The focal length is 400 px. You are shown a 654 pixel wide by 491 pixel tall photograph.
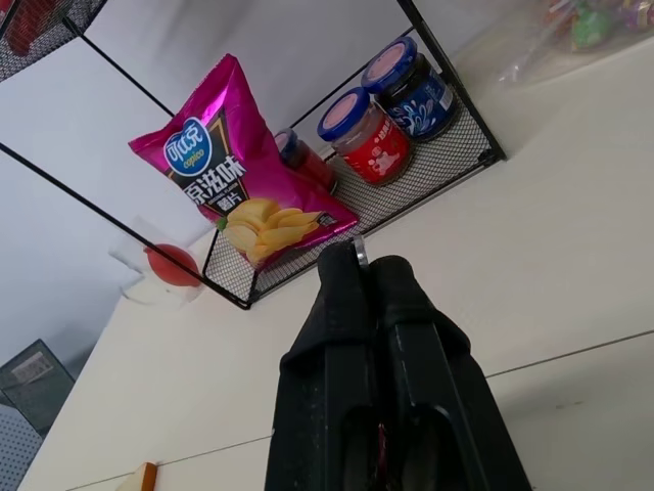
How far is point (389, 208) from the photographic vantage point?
366 mm

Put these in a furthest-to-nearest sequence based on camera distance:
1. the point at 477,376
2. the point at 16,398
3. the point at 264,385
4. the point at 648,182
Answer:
1. the point at 16,398
2. the point at 264,385
3. the point at 648,182
4. the point at 477,376

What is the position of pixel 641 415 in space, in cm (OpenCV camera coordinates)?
(13.4, 7.2, 16.6)

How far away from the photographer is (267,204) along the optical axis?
1.201 ft

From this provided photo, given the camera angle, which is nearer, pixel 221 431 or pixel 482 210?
pixel 482 210

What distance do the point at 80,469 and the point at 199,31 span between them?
56.3cm

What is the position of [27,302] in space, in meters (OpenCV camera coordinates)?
(-0.683, 0.136, 0.915)

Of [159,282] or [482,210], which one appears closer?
[482,210]

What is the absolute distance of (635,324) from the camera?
187 millimetres

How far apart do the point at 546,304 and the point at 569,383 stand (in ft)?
0.150

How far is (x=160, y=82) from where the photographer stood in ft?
1.738

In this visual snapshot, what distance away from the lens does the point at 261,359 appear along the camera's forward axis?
37.1 centimetres

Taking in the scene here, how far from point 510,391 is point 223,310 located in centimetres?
35.3

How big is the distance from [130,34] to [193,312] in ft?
1.190

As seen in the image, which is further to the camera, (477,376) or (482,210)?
(482,210)

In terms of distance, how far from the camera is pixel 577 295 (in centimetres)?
21.3

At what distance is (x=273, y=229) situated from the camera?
38.2cm

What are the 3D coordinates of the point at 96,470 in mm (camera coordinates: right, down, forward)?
(-264, 265, 463)

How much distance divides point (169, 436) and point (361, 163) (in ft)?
1.085

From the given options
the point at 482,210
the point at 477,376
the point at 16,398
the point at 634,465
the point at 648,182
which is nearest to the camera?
the point at 477,376

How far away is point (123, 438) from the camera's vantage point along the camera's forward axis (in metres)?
0.464

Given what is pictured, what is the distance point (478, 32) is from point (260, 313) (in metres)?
0.394

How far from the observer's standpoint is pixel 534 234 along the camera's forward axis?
10.00 inches
